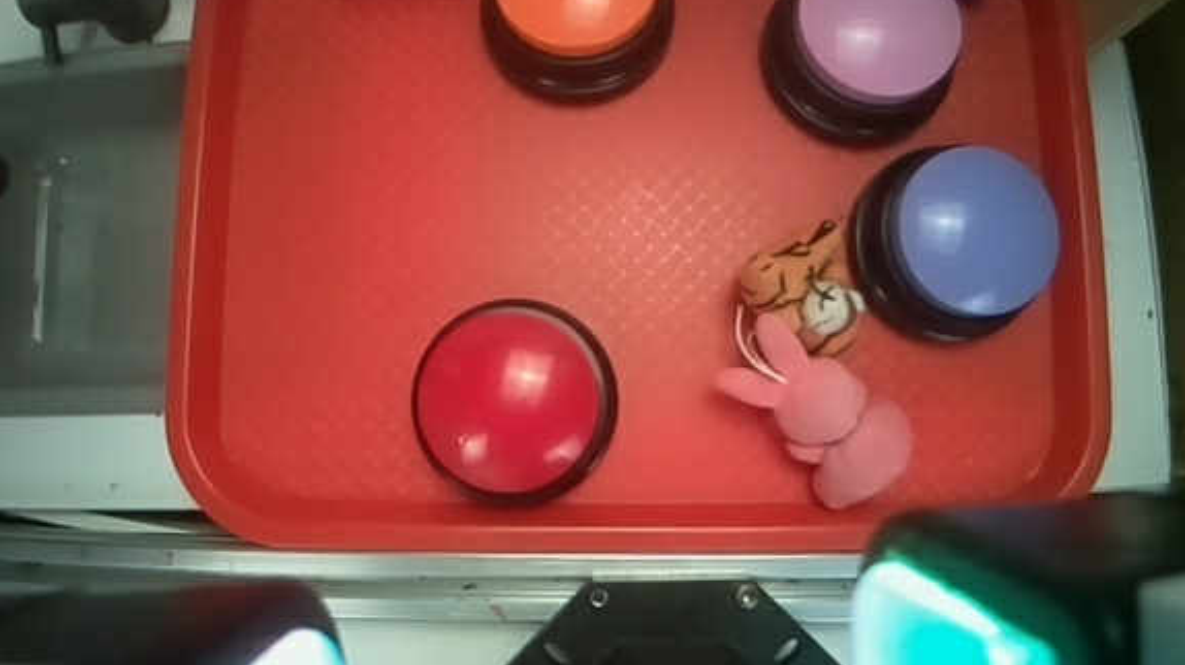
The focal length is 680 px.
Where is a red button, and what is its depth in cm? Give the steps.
Location: (513, 401)
Edge pixels: (513, 300), (513, 504)
Size in pixels = 504 - 300 = 204 px
Real size ~ 8.3 cm
Distance from the camera = focal length * real size / size in pixels = 680 * 8.3 / 204 = 27.7 cm
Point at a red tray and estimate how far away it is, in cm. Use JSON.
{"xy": [310, 222], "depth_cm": 29.9}
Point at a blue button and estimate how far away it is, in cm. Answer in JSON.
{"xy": [969, 234], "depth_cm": 26.8}
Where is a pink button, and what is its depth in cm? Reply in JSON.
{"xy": [874, 27], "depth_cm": 27.3}
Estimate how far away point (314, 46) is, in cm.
30.6
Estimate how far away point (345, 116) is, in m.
0.303
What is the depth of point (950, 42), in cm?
27.7
